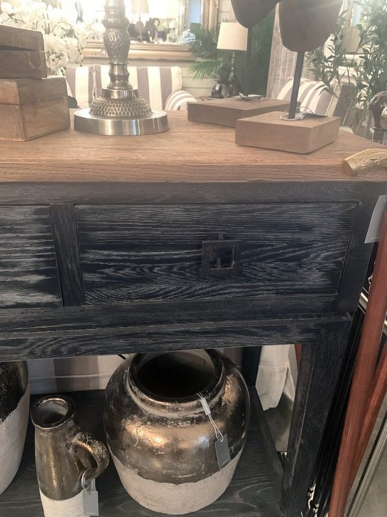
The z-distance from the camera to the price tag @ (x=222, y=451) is 1.24 metres.
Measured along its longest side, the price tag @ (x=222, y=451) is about 0.07 metres.
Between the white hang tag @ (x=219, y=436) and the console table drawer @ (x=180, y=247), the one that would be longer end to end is the console table drawer.
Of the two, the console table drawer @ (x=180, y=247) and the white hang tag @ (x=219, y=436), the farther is the white hang tag.
